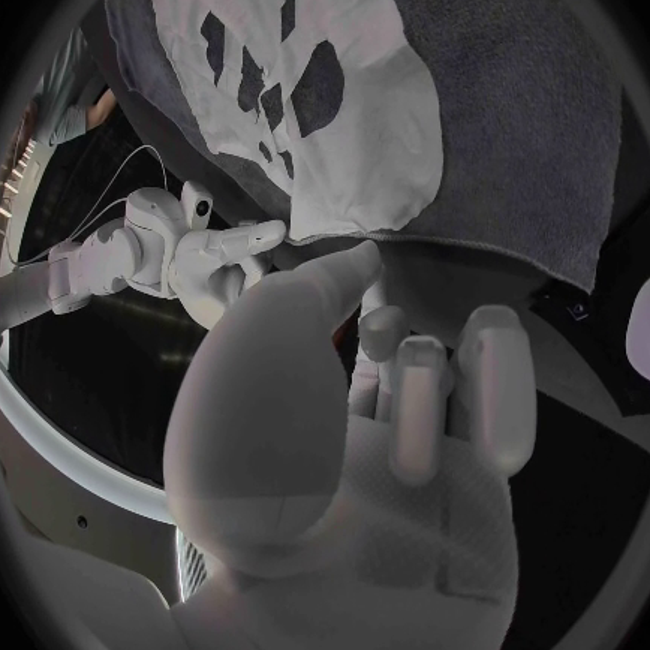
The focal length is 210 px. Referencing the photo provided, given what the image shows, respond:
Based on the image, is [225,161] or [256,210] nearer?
[225,161]

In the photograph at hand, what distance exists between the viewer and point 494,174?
0.057 m

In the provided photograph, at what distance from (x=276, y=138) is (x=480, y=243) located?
148 millimetres

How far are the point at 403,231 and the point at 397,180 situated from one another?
0.129ft

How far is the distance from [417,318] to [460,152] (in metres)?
0.195

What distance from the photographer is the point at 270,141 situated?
130 mm

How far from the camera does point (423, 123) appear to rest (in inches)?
2.46

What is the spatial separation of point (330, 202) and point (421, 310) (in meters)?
0.139

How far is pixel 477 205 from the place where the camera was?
75 millimetres

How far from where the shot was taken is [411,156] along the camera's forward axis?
0.261 ft

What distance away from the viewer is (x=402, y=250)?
0.512ft

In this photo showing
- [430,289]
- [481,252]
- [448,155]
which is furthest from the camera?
[430,289]

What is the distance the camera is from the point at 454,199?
0.083 m

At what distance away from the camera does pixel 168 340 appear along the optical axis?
3.163 ft

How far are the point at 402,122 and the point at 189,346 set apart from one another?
1302 millimetres

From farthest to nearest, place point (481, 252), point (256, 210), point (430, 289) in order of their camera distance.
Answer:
point (256, 210) > point (430, 289) > point (481, 252)

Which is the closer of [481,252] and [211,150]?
[481,252]

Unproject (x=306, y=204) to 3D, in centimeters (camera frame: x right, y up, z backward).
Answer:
(-1.7, 8.4, -16.5)

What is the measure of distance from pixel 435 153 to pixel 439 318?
16.1 cm

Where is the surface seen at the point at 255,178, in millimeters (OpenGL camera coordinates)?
(-78, 129, -197)

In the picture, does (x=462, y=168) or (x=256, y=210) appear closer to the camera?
(x=462, y=168)

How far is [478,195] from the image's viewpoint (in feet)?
0.230

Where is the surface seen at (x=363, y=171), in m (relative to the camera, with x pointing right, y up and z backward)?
(0.022, 0.073, -0.107)
